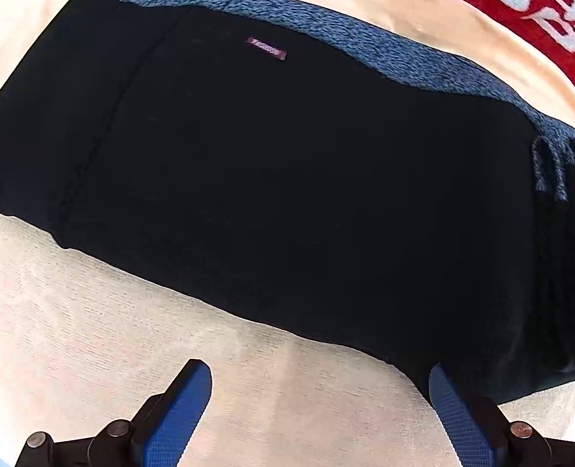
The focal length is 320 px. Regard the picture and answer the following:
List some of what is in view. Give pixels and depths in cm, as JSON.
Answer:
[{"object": "cream towel", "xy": [59, 338], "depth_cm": 13.0}]

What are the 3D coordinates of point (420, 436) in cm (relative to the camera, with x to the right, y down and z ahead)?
(7.0, 10.8, 13.3)

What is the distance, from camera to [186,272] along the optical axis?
0.402ft

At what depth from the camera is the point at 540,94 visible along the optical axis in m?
0.194

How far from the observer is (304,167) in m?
0.140

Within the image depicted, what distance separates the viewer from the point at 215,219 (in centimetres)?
12.7

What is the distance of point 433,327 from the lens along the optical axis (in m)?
0.128

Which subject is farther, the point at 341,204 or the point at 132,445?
the point at 341,204

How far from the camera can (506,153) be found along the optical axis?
14.7 cm

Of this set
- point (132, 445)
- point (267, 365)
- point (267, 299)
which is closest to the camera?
point (132, 445)

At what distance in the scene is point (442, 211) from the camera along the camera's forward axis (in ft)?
0.475

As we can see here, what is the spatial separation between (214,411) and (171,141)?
13.2 cm

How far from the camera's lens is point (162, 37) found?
13.6 cm

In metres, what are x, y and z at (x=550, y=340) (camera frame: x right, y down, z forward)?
(0.138, 0.052, 0.118)

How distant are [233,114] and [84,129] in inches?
2.80

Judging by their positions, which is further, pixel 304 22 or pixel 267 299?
pixel 304 22

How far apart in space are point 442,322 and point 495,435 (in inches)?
2.91

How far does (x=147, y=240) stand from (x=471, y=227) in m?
0.150
